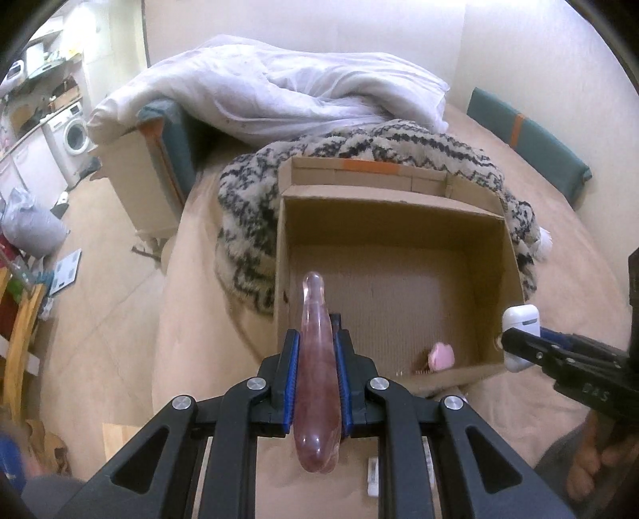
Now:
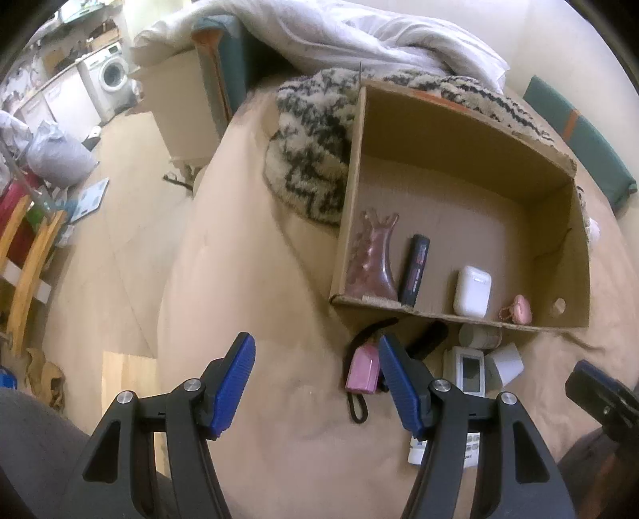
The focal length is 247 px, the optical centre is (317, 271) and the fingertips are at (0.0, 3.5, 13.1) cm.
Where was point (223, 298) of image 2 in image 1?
[200, 385]
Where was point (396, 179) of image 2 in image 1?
[328, 263]
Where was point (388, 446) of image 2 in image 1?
[349, 484]
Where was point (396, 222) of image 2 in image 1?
[328, 308]
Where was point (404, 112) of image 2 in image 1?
[323, 210]
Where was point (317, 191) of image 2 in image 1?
[260, 289]
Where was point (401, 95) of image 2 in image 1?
[316, 199]
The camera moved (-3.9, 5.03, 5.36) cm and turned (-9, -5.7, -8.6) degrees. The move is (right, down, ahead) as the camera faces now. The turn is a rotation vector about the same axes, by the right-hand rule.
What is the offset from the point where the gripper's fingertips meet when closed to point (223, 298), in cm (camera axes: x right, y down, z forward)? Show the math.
Same point in image 1: (200, 385)
Lens distortion: too large to triangulate
Estimated depth ≈ 22.2 cm
Right of the camera ≈ -8.9 cm
Down from the camera ≈ 2.5 cm
Offset = (right, down, depth) - fingertips = (-8.9, 2.5, 22.2) - (0.0, 3.5, 13.1) = (-8.9, -1.0, 9.1) cm
Would closing now pinch that exact spot? no
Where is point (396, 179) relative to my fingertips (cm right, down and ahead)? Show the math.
Same point in image 1: (328, 263)
Lens distortion: too large to triangulate
Estimated depth ≈ 25.8 cm
Right of the camera ≈ 9.1 cm
Down from the camera ≈ -10.6 cm
Offset = (right, down, depth) - fingertips = (9.1, -10.6, 25.8) - (0.0, 3.5, 13.1) = (9.1, -14.1, 12.7) cm
Would closing now pinch that exact spot? no
